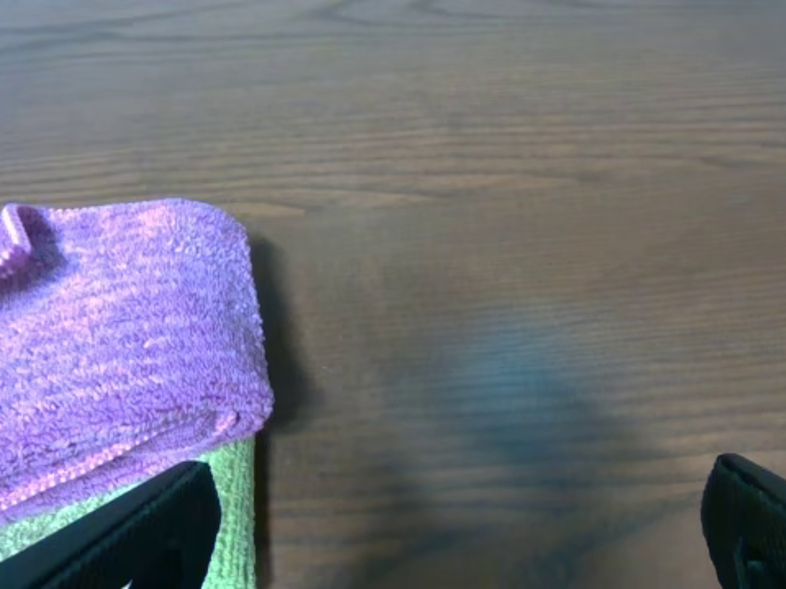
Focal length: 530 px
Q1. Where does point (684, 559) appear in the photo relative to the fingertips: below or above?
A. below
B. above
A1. A

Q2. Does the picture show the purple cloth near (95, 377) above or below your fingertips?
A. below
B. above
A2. B

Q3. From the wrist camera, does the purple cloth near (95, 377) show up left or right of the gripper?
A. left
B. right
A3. A

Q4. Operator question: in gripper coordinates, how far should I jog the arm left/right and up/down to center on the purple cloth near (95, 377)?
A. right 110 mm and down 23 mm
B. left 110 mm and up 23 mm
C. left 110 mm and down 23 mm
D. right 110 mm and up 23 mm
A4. C

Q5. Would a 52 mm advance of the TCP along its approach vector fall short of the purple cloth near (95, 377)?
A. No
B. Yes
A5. B

